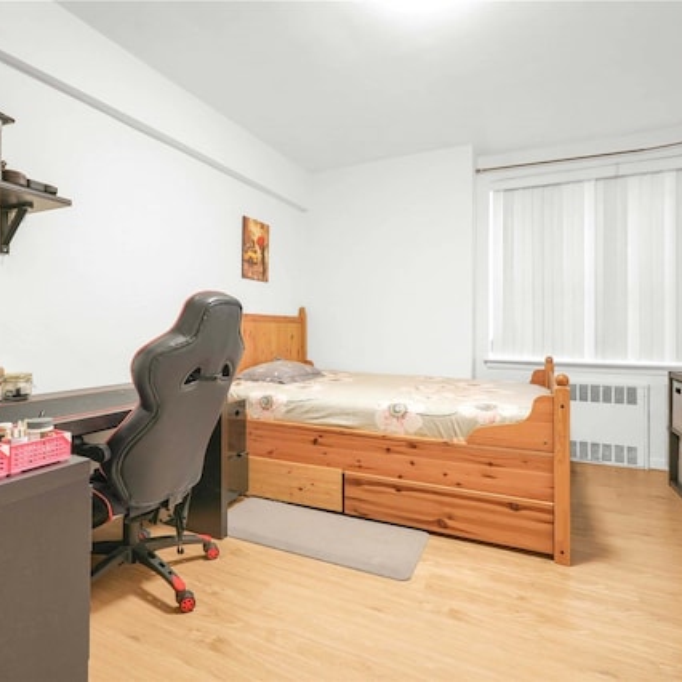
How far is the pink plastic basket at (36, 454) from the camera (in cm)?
115.3
